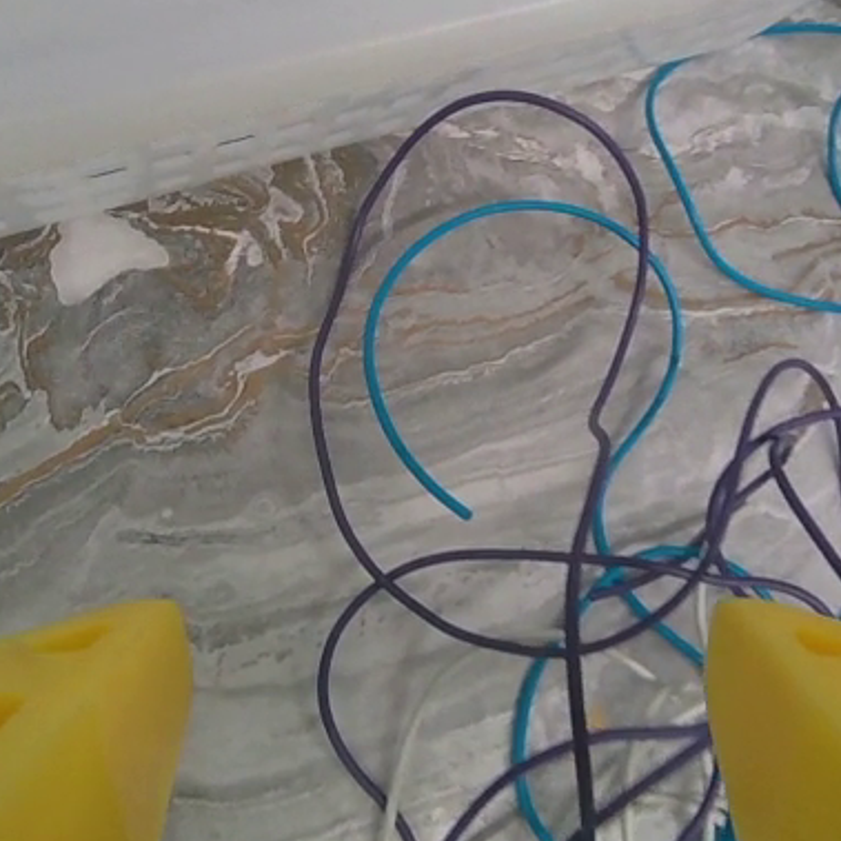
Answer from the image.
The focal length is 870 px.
If the camera swivels sideways, in which direction, left or right, does the white basket near (47, 85) get centred before it is lost? Return JSON.
=> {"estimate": "left"}
Is the claim 'the white basket near (47, 85) is not on the right side of the photo' correct? Return JSON.
=> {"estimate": "yes"}
